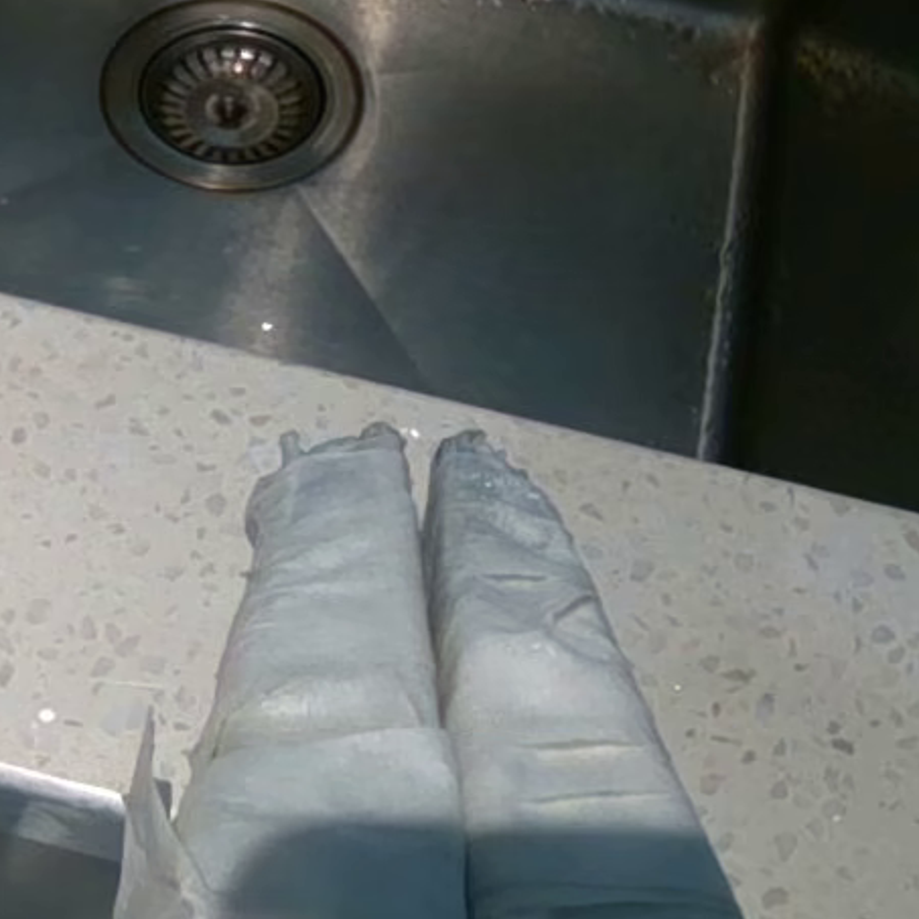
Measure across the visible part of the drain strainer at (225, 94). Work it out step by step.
Physical size ≈ 12.2 cm
Endpoints: (102, 94), (358, 94)
Apparent size = 358 − 102 = 256 px
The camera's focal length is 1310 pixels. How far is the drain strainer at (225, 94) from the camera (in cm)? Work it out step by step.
Distance from the camera = focal length × physical size / apparent size = 1310 × 12.2 / 256 = 62.4 cm
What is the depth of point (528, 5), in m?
0.657
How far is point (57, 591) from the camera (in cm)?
24.7
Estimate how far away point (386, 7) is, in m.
0.651
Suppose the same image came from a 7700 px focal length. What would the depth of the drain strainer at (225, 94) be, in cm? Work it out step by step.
Distance from the camera = focal length × physical size / apparent size = 7700 × 12.2 / 256 = 367.0 cm
